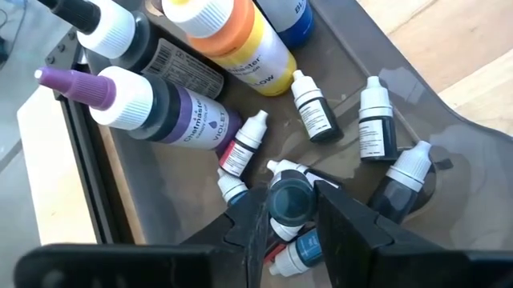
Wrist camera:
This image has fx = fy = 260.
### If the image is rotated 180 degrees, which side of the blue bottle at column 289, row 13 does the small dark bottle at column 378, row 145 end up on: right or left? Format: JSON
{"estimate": "left"}

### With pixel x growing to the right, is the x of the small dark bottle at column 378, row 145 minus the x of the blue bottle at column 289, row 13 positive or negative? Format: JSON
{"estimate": "positive"}

